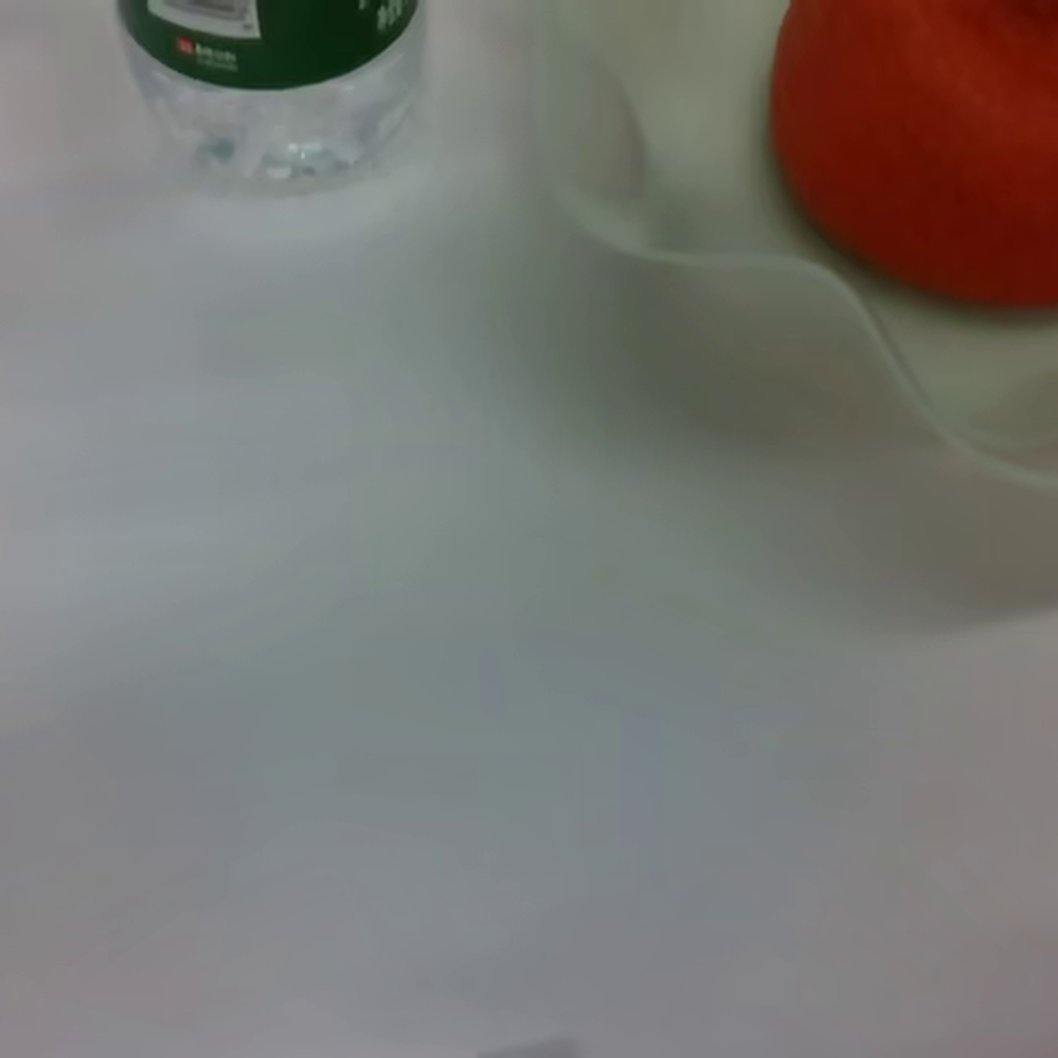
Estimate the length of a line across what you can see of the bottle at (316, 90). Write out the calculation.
Real size ≈ 5.4 cm
Opposite edges: (142, 90), (417, 90)
Size in the image = 417 − 142 = 275 px
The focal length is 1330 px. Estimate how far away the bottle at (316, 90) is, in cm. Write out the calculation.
Distance from the camera = focal length × real size / size in the image = 1330 × 5.4 / 275 = 26.1 cm
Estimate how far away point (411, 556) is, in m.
0.234
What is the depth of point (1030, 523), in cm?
24.2
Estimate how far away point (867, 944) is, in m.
0.204
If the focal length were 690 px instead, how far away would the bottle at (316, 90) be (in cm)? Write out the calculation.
Distance from the camera = focal length × real size / size in the image = 690 × 5.4 / 275 = 13.5 cm
